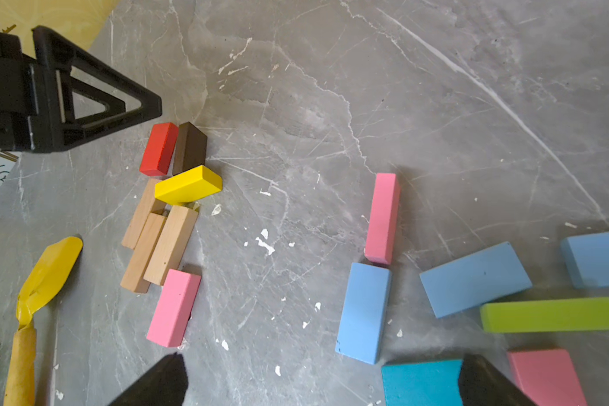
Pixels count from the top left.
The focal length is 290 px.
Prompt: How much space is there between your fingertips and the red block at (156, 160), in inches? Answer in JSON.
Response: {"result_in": 12.7}

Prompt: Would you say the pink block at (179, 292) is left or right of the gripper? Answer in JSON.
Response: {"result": "left"}

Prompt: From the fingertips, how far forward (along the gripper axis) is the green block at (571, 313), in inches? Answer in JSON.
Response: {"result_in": 2.1}

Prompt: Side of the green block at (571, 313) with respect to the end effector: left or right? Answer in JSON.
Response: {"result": "right"}

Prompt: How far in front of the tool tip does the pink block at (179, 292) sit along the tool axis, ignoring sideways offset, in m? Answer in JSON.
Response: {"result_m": 0.141}

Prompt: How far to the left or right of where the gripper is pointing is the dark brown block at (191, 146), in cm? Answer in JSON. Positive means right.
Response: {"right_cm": -13.8}

